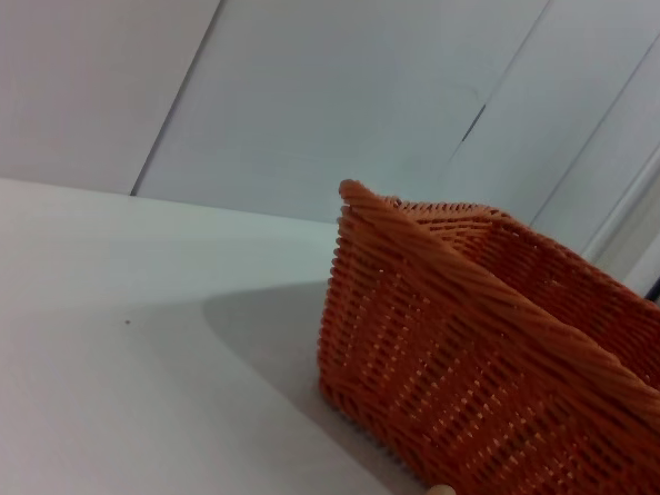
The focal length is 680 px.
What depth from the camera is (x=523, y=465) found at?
0.842 ft

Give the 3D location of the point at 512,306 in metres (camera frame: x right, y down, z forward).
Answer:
(0.066, 0.021, 0.245)

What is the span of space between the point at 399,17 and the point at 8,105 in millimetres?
292

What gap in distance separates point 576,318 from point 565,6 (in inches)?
13.77

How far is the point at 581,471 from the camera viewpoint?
0.799 ft

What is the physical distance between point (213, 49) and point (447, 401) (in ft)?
0.835

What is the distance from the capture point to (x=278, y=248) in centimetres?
48.6

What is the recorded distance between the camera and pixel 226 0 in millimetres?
396

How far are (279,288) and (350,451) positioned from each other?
148 mm

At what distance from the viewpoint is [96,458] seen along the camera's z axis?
21.1 cm

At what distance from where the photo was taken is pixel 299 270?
469mm

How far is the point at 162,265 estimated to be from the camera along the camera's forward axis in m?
0.363

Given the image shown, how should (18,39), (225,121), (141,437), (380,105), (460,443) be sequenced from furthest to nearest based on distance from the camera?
(380,105)
(225,121)
(18,39)
(460,443)
(141,437)

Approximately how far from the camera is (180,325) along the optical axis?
31.4 centimetres

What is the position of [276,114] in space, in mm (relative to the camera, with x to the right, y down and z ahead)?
(-38, -94, 479)

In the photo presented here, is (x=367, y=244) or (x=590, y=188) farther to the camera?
(x=590, y=188)

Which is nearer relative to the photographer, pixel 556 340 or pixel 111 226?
pixel 556 340

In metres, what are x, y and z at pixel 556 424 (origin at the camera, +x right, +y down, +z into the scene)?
(0.081, 0.064, 0.247)

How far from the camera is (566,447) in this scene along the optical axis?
0.246 meters

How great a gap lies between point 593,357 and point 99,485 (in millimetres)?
165

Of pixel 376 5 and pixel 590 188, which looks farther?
pixel 590 188

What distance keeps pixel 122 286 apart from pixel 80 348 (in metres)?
0.064

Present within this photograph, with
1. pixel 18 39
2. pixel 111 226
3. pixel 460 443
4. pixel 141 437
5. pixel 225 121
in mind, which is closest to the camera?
pixel 141 437
